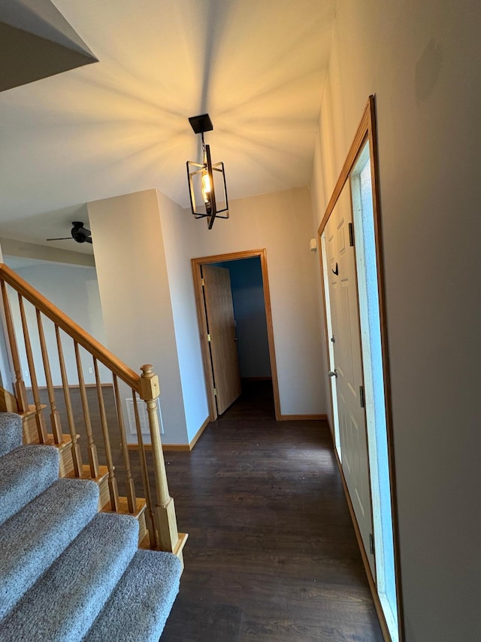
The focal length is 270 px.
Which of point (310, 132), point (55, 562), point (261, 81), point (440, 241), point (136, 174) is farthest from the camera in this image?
point (136, 174)

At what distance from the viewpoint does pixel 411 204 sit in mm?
648

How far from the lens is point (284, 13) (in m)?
1.11

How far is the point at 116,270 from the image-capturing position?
2830 millimetres

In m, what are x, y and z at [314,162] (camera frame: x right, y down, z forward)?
(0.64, -1.37, 2.37)

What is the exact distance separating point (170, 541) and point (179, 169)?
2679 millimetres

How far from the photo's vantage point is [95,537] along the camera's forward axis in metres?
1.33

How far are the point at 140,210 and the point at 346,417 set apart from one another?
102 inches

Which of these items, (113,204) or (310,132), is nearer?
(310,132)

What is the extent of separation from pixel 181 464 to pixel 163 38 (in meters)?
3.00

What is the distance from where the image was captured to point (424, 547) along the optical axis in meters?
0.73

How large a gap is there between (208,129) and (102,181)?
1194mm

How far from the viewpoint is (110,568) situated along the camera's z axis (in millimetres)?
1200

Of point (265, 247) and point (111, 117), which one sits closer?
point (111, 117)

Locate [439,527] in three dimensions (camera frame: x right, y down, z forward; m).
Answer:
(0.46, 0.48, 0.63)

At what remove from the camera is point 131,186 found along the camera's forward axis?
257cm

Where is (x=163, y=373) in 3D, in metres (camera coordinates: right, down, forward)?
(-0.81, 0.55, 2.87)

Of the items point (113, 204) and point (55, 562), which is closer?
point (55, 562)

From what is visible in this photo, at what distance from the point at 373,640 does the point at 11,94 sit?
308cm

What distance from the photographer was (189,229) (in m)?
3.32

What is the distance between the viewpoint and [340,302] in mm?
1708

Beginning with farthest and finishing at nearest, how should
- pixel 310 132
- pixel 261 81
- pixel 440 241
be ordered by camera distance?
pixel 310 132
pixel 261 81
pixel 440 241

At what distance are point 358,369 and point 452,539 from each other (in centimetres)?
82
